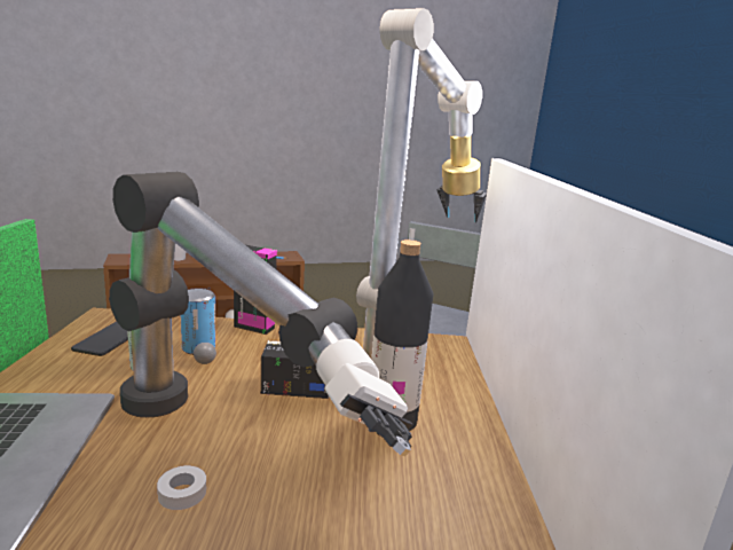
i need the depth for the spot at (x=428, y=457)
0.787 m.
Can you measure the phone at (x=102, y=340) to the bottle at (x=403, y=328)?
0.657 m.
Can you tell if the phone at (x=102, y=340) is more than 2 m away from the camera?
No.
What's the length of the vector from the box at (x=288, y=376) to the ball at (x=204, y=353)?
0.190 m.
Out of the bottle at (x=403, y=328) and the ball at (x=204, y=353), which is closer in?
The bottle.
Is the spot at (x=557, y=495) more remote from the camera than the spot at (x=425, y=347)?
No.
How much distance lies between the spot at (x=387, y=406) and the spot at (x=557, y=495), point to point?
0.243 m.
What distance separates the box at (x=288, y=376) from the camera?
0.910 m.
